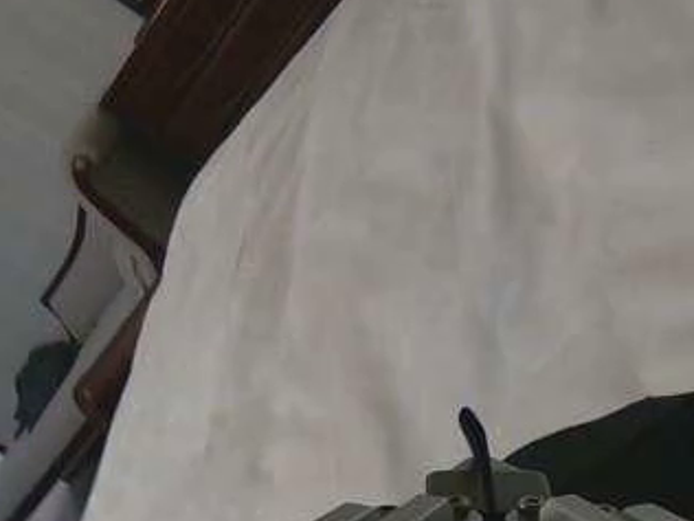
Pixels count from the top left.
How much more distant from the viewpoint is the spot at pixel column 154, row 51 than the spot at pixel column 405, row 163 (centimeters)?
The spot at pixel column 154, row 51 is farther by 225.9 cm.
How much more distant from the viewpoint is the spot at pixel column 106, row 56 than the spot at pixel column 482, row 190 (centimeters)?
The spot at pixel column 106, row 56 is farther by 290.2 cm.
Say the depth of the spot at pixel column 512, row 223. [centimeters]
Maybe 50.6 cm.
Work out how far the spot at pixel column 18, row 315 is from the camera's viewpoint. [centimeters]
Somewhere near 403.4 cm.
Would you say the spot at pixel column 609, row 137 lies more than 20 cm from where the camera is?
yep
